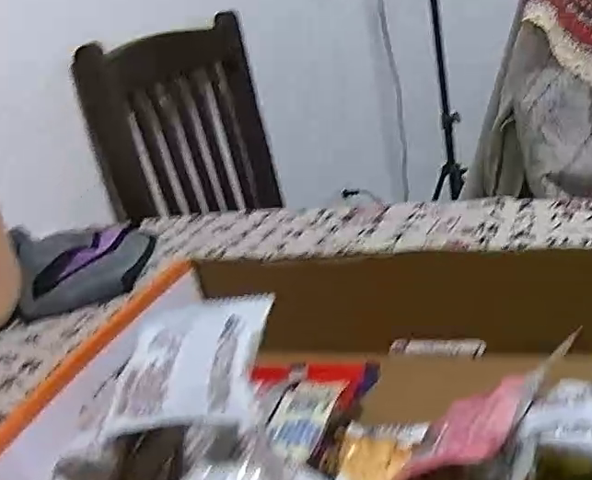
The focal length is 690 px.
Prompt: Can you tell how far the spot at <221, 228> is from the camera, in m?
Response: 0.742

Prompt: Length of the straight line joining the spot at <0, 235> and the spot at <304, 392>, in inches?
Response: 15.1

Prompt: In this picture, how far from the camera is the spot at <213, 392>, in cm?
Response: 25.9

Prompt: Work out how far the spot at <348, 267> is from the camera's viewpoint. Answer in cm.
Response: 41.1

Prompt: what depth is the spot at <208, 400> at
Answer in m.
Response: 0.256

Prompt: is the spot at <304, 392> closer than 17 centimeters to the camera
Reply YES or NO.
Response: NO.

